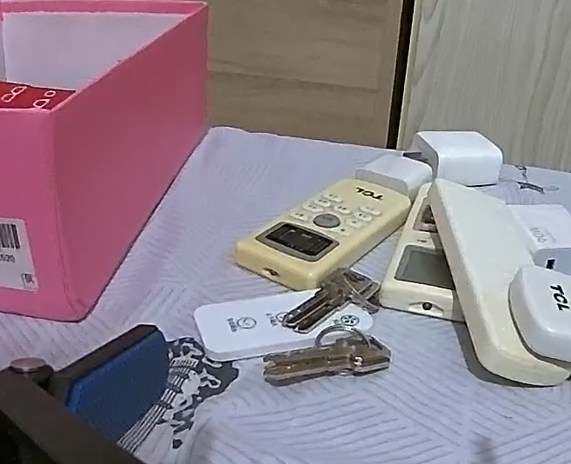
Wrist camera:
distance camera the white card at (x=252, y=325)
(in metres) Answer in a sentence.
Relative to the camera, the white card at (x=252, y=325) sits at a depth of 0.316 m.
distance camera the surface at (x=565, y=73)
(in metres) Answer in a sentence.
Relative to the camera, the surface at (x=565, y=73) sits at a depth of 0.746 m.
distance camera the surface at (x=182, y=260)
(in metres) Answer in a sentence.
Relative to the camera, the surface at (x=182, y=260) sits at a depth of 0.377 m.
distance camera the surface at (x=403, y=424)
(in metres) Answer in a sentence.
Relative to the camera, the surface at (x=403, y=424) sits at a depth of 0.266 m.
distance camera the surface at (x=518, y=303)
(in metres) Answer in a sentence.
Relative to the camera, the surface at (x=518, y=303) sits at a depth of 0.284 m.
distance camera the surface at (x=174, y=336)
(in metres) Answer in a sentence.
Relative to the camera, the surface at (x=174, y=336) sits at a depth of 0.315 m.
